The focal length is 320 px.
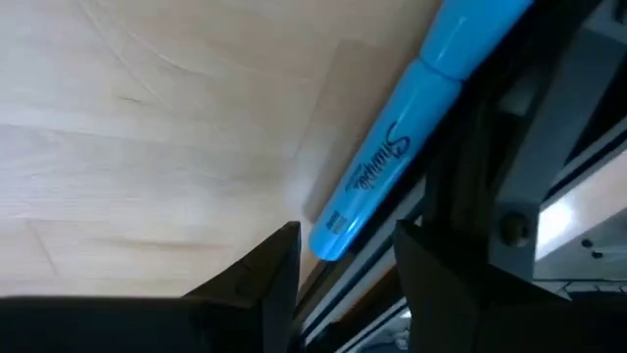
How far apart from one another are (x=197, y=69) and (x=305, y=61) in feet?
0.113

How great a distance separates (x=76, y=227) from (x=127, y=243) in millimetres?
24

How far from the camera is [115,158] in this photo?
0.121 metres

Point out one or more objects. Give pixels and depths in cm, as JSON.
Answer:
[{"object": "blue marker", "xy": [393, 156], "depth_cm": 11.8}, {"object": "black frame rail", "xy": [460, 186], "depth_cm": 10.7}]

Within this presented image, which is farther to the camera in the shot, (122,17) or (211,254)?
(211,254)

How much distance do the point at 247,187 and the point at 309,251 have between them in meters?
0.071

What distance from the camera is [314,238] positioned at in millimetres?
154

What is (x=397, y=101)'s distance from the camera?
0.359 ft

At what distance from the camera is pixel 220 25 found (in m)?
0.091

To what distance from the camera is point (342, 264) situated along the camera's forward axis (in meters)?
0.195

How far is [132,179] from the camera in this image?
0.429ft

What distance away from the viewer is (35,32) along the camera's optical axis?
0.276 ft

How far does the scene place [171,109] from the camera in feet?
0.356

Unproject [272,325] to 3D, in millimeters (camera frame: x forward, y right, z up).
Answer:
(67, -9, -31)

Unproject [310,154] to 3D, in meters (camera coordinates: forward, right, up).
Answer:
(0.136, -0.002, 0.010)

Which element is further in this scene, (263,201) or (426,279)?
(263,201)

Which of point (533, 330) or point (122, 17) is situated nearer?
point (533, 330)
